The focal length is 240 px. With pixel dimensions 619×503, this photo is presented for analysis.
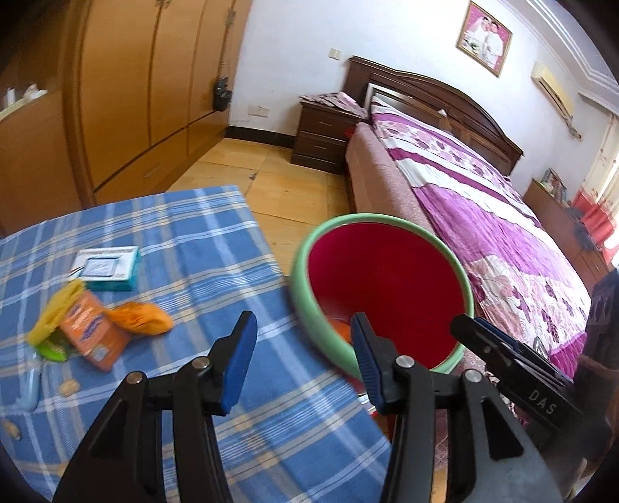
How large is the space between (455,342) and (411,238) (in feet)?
0.560

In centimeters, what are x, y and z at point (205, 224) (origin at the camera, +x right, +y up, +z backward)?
(-13.5, 4.2, -29.7)

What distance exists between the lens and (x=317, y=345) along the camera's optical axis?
20.4 centimetres

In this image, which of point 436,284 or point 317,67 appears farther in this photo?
point 317,67

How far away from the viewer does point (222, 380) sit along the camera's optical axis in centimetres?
6.9

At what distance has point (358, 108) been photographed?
4.998 feet

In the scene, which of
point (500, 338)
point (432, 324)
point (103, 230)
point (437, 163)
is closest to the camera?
point (500, 338)

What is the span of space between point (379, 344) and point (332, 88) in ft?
6.855

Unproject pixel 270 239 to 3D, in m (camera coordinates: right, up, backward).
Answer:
(-0.173, 0.081, -1.141)

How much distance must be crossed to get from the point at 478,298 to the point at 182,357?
1.801ft

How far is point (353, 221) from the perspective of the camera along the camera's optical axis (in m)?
0.332

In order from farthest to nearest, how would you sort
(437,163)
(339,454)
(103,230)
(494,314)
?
1. (437,163)
2. (494,314)
3. (103,230)
4. (339,454)

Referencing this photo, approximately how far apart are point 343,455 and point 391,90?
2.134 m

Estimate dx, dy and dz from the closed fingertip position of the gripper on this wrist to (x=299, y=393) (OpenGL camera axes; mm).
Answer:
(-6, -82, -49)

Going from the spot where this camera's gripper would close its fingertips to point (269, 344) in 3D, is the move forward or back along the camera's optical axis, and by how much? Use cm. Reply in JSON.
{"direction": "forward", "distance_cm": 7.5}

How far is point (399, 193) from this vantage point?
2.649 feet

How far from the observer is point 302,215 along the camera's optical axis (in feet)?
4.363

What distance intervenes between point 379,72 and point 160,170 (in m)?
1.756

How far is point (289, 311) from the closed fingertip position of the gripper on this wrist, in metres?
0.109

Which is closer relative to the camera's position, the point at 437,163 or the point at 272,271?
the point at 272,271

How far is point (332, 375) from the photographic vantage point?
19.7cm

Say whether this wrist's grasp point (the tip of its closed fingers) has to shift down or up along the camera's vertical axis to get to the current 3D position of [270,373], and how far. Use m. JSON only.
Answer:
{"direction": "down", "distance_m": 0.067}

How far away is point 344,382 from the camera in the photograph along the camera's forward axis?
194 millimetres

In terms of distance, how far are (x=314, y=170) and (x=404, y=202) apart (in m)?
1.163

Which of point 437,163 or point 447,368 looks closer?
point 447,368

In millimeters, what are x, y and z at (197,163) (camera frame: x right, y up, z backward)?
(-784, 667, -1494)

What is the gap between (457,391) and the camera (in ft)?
0.200
